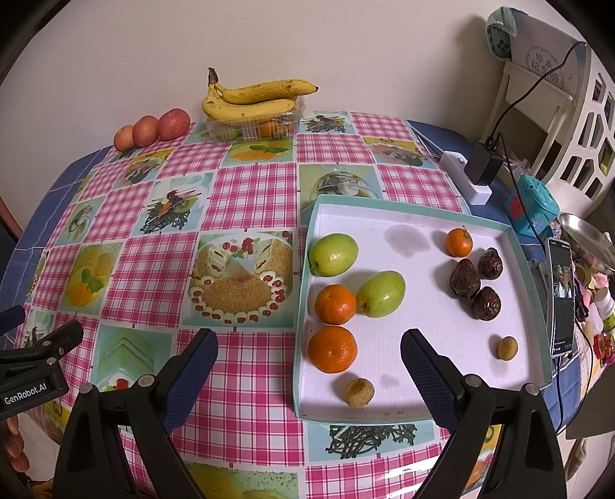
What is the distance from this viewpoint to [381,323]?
0.671 ft

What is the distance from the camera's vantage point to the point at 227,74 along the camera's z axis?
0.40 meters

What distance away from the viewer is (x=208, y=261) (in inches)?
9.68

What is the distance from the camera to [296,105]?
14.83 inches

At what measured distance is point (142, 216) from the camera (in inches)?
11.43

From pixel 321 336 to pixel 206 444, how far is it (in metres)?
0.14

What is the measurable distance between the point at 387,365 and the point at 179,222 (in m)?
0.29

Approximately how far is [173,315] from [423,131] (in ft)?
1.91

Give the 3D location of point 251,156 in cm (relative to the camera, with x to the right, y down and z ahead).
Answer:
(-8.8, -14.8, 35.2)

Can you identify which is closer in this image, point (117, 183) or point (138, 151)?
point (117, 183)

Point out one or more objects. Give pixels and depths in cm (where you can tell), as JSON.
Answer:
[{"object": "clear plastic box", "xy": [251, 123]}, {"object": "small mandarin", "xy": [459, 242], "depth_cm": 23.3}, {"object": "tray", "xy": [527, 279]}, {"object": "large orange", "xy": [332, 349], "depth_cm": 16.2}]

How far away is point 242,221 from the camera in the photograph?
279mm

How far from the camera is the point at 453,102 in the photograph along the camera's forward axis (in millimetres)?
431

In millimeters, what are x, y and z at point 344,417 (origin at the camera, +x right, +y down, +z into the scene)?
(30, 134, 156)

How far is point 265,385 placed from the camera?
173 millimetres

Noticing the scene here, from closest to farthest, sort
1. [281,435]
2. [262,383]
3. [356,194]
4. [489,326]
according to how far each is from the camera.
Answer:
[281,435] < [262,383] < [489,326] < [356,194]

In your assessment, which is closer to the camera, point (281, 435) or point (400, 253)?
point (281, 435)

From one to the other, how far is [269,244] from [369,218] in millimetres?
122
